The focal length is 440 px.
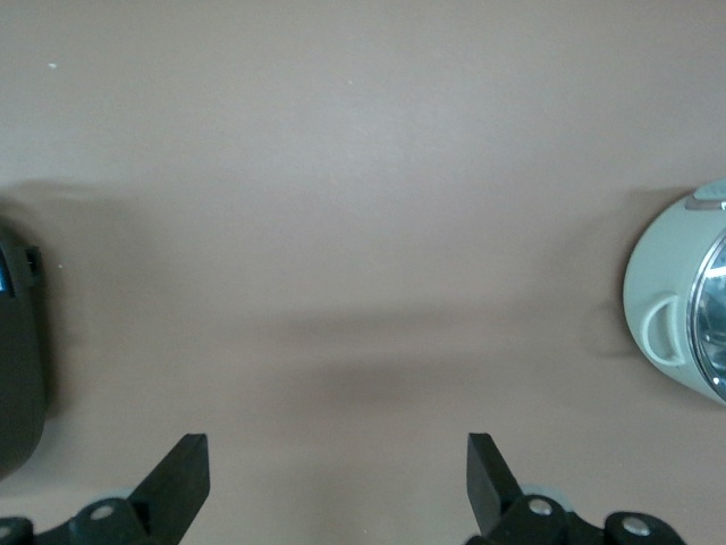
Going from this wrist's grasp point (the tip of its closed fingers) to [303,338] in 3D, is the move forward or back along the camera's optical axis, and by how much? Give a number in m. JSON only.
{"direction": "forward", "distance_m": 0.404}

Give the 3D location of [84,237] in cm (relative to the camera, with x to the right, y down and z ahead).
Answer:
(-36.2, -5.1, 56.0)

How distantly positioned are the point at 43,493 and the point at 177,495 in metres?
0.675

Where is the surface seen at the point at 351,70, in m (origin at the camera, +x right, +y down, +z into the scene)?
(-0.018, -0.245, 0.519)

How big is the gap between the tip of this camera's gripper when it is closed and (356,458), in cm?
46.1

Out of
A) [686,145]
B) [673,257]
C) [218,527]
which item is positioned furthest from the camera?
[218,527]

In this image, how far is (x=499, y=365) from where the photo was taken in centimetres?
56.3

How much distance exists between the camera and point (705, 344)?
418mm

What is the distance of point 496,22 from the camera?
1.657ft

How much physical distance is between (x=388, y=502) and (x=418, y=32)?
1.967 feet

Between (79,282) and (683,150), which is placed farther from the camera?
(79,282)

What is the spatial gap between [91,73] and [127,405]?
0.427 metres

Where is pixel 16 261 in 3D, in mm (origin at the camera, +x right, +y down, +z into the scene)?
(-410, -18, 510)

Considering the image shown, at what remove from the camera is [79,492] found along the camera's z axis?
2.012 feet

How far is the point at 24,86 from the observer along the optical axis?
0.535 m

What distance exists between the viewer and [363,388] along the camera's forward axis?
22.62 inches

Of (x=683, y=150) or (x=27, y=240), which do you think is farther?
(x=27, y=240)

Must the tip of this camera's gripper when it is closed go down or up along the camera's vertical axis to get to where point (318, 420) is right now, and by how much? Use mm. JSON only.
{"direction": "down", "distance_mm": 128}

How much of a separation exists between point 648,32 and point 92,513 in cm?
65.0

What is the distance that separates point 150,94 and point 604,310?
62.1 cm

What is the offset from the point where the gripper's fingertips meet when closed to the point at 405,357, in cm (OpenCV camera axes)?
(6.0, 4.0, 40.2)

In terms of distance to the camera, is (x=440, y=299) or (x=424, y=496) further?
(x=424, y=496)

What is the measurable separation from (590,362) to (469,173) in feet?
0.941

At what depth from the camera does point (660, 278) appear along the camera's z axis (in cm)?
45.3

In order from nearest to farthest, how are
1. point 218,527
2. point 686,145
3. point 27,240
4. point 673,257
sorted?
point 673,257 < point 686,145 < point 27,240 < point 218,527

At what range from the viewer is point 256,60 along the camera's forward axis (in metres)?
0.521

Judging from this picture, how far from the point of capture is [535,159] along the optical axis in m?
0.526
